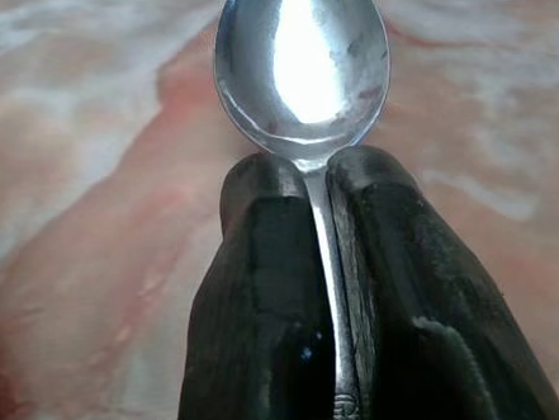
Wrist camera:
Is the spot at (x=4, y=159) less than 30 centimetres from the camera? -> Yes.
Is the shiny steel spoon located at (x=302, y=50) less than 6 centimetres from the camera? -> No.
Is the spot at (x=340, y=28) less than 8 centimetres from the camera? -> No.
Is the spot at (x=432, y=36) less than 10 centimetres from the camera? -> No.
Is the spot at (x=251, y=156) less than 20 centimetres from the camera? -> Yes.
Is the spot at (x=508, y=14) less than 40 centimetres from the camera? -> Yes.
